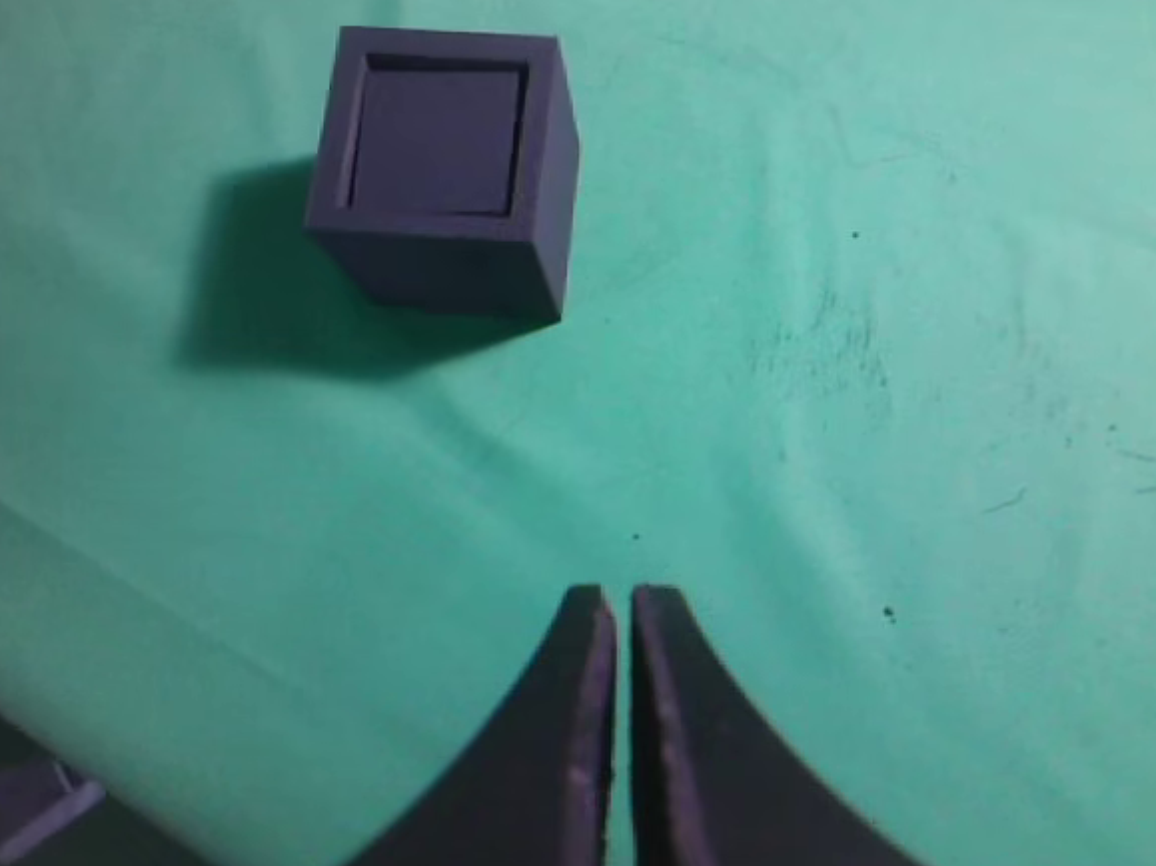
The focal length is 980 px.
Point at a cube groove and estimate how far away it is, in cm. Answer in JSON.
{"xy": [542, 210], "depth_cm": 34.9}
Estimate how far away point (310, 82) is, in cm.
45.2
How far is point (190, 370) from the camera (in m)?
0.41
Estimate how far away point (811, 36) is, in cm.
44.3
